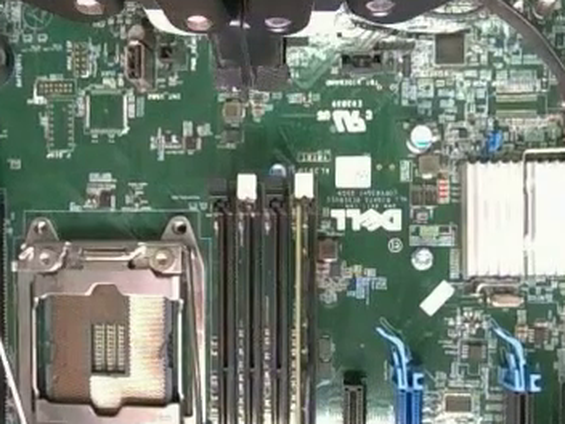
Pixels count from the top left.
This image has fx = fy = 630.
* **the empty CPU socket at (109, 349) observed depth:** 9.7 inches
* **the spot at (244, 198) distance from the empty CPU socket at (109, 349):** 3.2 inches
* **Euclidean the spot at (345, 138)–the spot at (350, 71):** 1.0 inches
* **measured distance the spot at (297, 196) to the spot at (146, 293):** 2.7 inches
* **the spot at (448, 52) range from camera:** 9.4 inches
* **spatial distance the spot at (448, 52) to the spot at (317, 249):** 3.5 inches
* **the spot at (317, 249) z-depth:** 9.4 inches
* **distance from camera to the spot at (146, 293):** 9.5 inches
